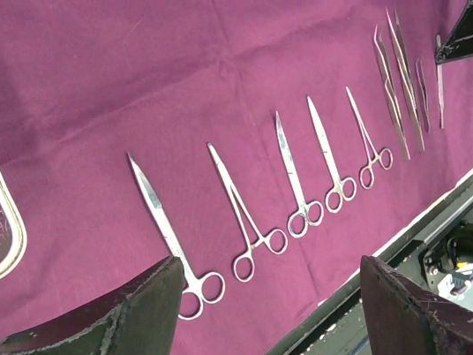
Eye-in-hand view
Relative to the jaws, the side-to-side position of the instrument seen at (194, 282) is 7.0cm left.
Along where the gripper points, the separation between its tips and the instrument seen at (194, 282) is 9.6cm.
